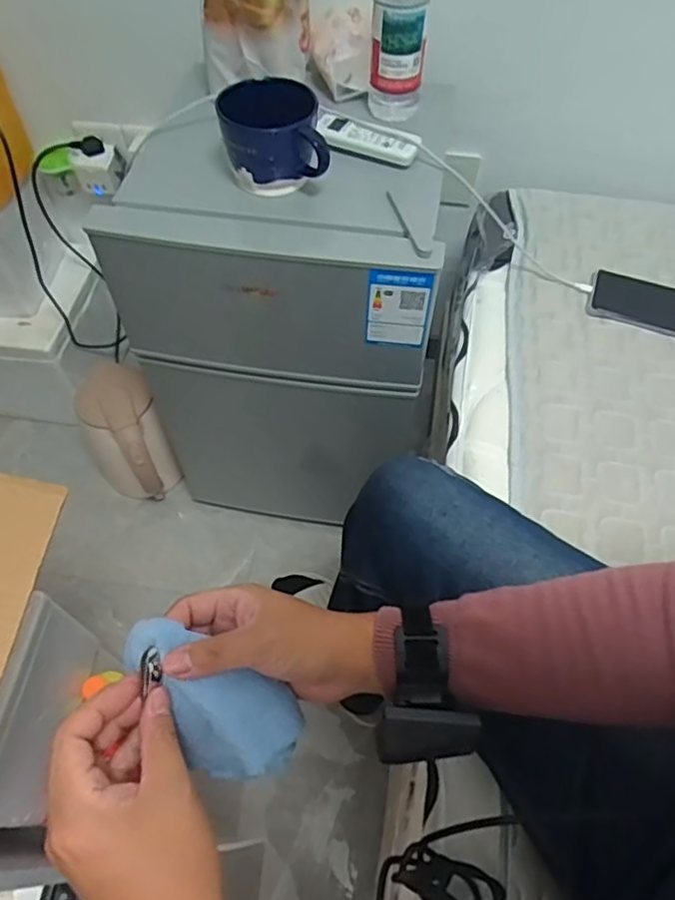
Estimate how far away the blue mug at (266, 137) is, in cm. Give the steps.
Edges: (255, 79), (283, 195)
Actual span ≈ 12.7 cm
Span in the image = √((283 − 255)² + (195 − 79)²) = 119 px
Focal length ≈ 610 px
Distance from the camera = focal length × actual span / span in the image = 610 × 12.7 / 119 = 65.1 cm
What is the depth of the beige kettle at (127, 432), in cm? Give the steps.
Edges: (99, 363), (152, 500)
Actual span ≈ 26.1 cm
Span in the image = √((152 − 99)² + (500 − 363)²) = 147 px
Distance from the camera = focal length × actual span / span in the image = 610 × 26.1 / 147 = 108.3 cm
